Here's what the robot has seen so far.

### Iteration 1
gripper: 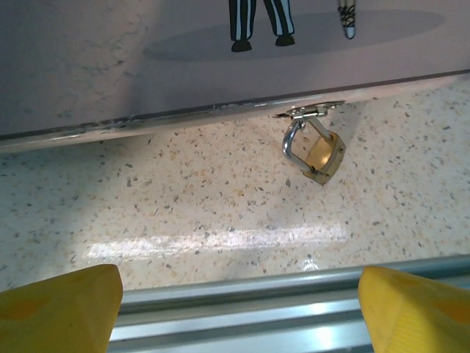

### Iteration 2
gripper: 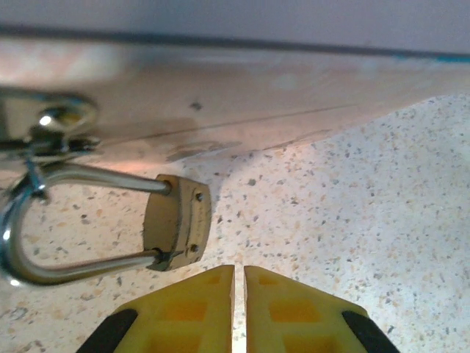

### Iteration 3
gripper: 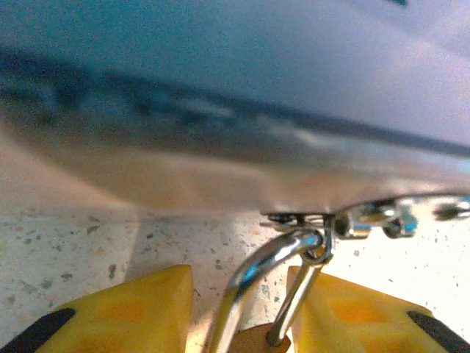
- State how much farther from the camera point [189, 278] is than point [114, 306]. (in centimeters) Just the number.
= 2.0
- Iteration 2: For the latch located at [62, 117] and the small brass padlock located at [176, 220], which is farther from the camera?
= small brass padlock
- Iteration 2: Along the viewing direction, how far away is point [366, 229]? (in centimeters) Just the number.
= 15.5
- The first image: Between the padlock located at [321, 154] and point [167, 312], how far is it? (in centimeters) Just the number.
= 14.2
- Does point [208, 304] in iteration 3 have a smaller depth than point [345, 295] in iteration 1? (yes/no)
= Yes
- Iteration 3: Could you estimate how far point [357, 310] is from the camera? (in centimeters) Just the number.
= 7.1
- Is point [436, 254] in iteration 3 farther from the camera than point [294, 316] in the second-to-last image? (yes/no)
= Yes
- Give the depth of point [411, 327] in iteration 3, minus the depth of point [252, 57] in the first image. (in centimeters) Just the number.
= -3.6
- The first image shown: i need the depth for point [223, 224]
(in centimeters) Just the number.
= 18.5
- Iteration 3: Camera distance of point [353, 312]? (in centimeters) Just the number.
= 7.1
